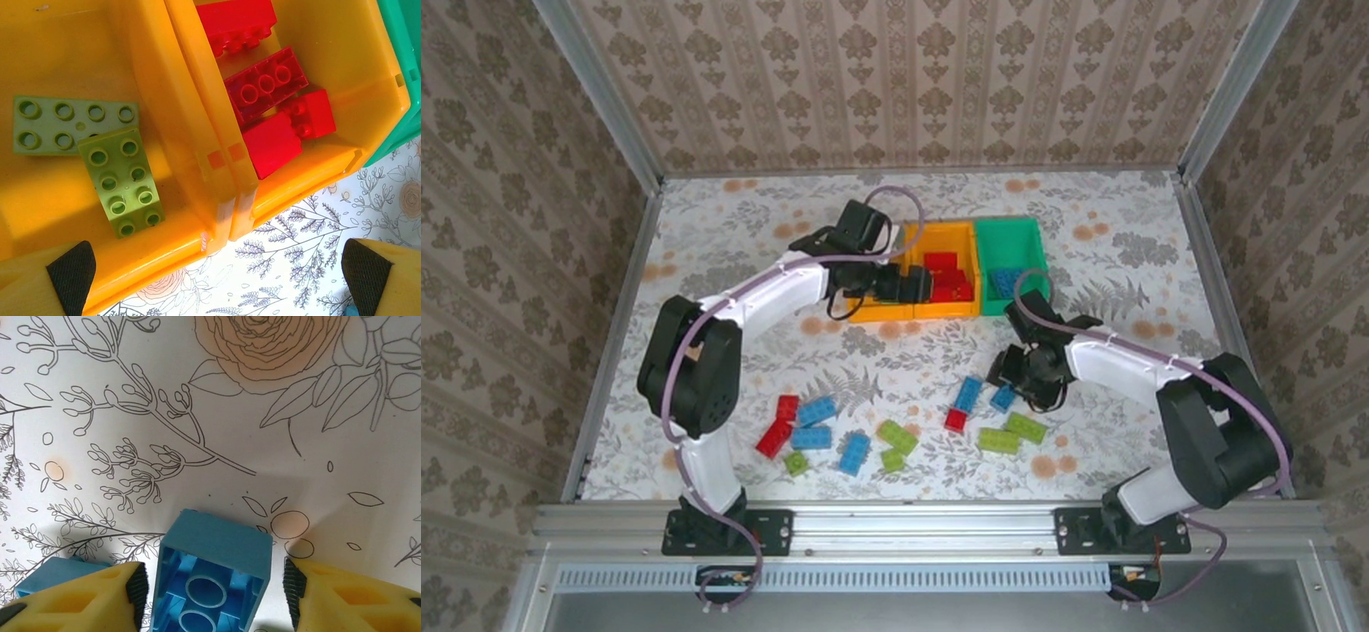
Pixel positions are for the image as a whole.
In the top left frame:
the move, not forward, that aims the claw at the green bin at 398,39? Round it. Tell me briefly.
Approximately 10 cm right and 7 cm up.
